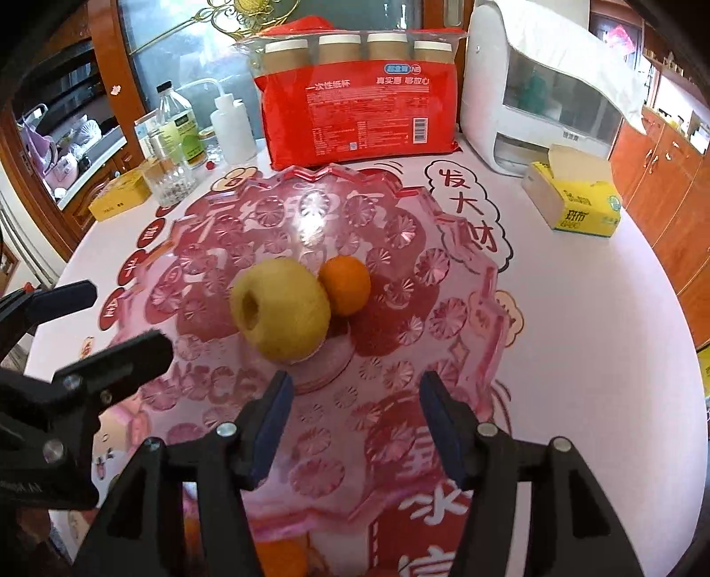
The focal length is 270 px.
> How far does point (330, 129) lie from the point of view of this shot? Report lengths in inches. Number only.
12.0
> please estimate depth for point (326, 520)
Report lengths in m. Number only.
0.088
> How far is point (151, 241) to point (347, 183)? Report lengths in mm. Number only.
299
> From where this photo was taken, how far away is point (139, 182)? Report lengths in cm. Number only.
35.0
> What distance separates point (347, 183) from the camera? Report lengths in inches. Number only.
8.8
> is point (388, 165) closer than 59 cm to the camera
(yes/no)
Yes.
